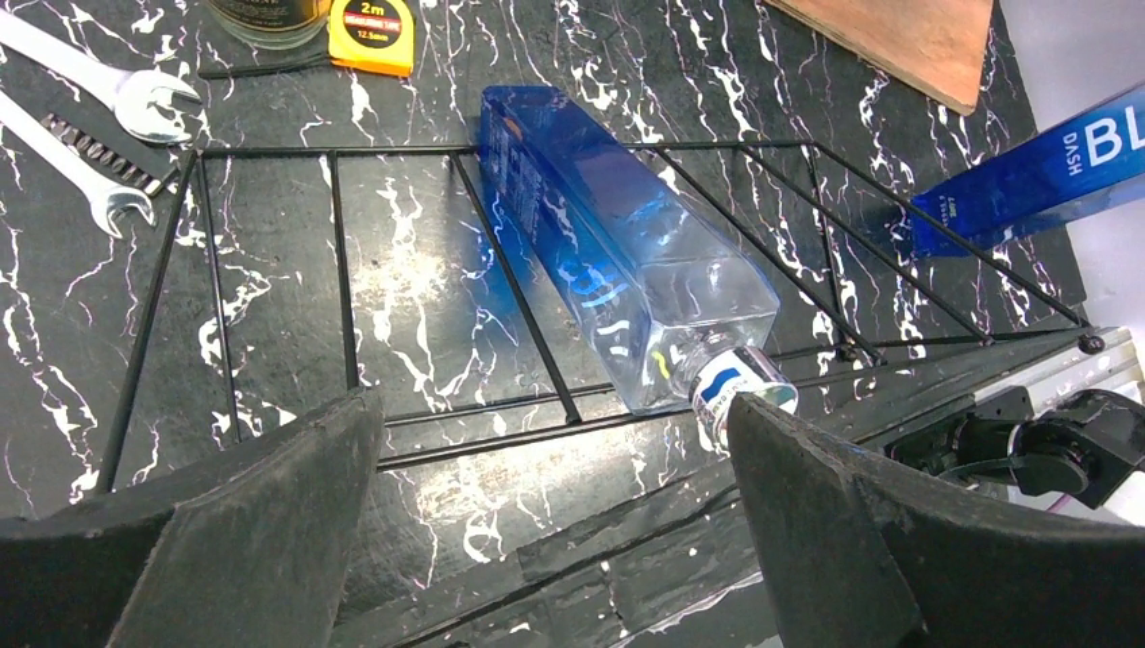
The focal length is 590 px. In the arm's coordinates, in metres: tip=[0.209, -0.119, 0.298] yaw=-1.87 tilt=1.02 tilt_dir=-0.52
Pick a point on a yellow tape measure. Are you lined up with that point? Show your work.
Yellow tape measure: at (384, 37)
Going straight down, the gripper lands at: (423, 393)
Error right in the image ~ -0.037 m
Error up in the image ~ 0.249 m
Image right, in the arm's axes = (cos(yaw), sin(yaw)) = (cos(-1.87), sin(-1.87)) = (-0.295, -0.956)
Image up, in the arm's axes = (-sin(yaw), cos(yaw)) = (0.956, -0.295)
Move = error right * image right + error up * image up = -0.037 * (-0.295, -0.956) + 0.249 * (0.956, -0.295) = (0.249, -0.038) m
Target = tip + move = (0.209, -0.119) + (0.249, -0.038) = (0.458, -0.157) m
Distance to move = sqrt(0.249**2 + (-0.038)**2) = 0.252 m
Lined up (within 0.02 m)? 0.252 >= 0.02, so no
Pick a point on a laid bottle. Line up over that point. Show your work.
Laid bottle: at (670, 297)
Going straight down, the gripper lands at: (423, 393)
Error right in the image ~ 0.067 m
Error up in the image ~ 0.038 m
Image right, in the arm's axes = (cos(yaw), sin(yaw)) = (cos(-1.87), sin(-1.87)) = (-0.295, -0.956)
Image up, in the arm's axes = (-sin(yaw), cos(yaw)) = (0.956, -0.295)
Move = error right * image right + error up * image up = 0.067 * (-0.295, -0.956) + 0.038 * (0.956, -0.295) = (0.017, -0.075) m
Target = tip + move = (0.209, -0.119) + (0.017, -0.075) = (0.226, -0.194) m
Distance to move = sqrt(0.017**2 + (-0.075)**2) = 0.077 m
Lined up to begin with (within 0.02 m)? 0.077 >= 0.02, so no
